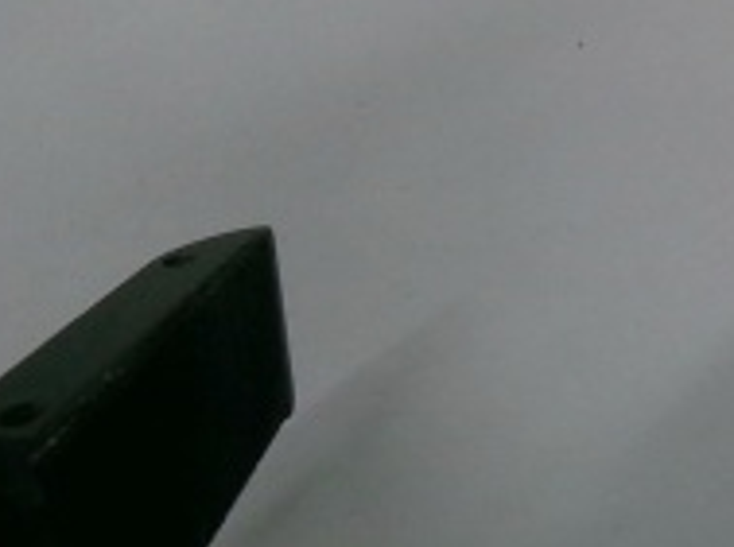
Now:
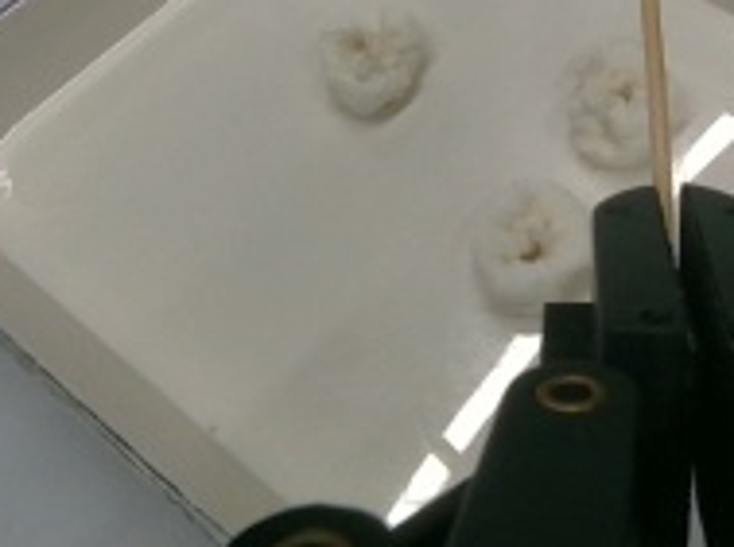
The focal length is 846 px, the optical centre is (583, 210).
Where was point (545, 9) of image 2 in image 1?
out of view
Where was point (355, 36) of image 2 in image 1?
out of view
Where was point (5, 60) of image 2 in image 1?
out of view
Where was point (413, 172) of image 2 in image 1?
out of view
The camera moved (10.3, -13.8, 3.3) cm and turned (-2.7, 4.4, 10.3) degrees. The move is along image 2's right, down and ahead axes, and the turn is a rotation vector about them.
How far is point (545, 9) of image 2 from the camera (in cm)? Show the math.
Same point in image 1: out of view, so can't triangulate
Depth ≈ 19.2 cm
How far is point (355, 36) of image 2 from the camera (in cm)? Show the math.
Same point in image 1: out of view, so can't triangulate
Depth ≈ 17.8 cm
